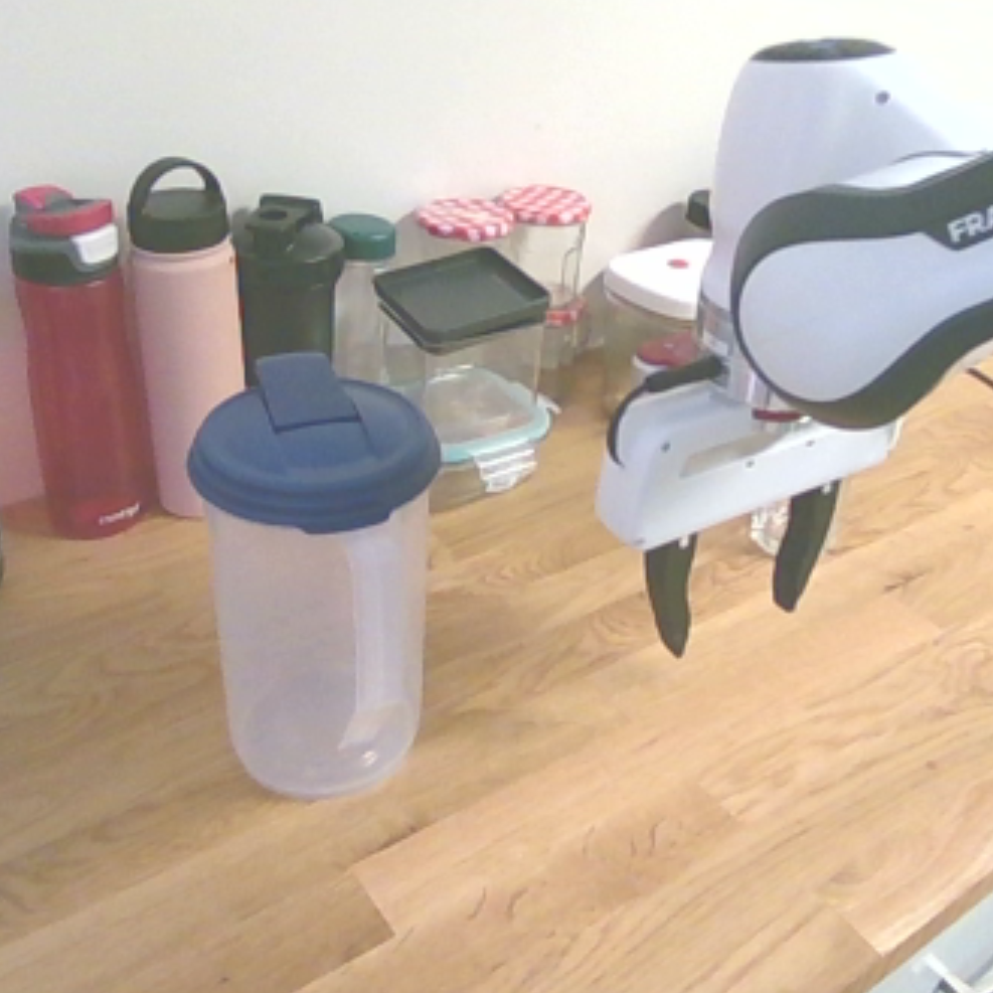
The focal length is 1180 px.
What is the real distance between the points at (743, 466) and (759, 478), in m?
0.017
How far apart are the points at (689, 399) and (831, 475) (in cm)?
12.2
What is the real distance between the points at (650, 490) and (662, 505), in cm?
1.5
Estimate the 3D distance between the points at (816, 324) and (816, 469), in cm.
23.6
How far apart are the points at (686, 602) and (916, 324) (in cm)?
28.5
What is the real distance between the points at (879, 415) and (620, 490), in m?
0.178
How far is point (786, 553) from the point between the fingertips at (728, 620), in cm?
5.4
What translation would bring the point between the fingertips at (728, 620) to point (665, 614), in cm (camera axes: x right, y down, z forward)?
-4.2, -1.1, -3.6
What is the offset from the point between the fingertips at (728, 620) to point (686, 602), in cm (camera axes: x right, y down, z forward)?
-3.2, -2.1, -4.9
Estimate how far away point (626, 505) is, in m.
0.603
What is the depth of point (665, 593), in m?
0.670
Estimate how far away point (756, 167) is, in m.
0.552
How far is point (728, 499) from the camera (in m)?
0.637
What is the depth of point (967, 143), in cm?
51.8
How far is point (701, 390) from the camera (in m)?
0.610
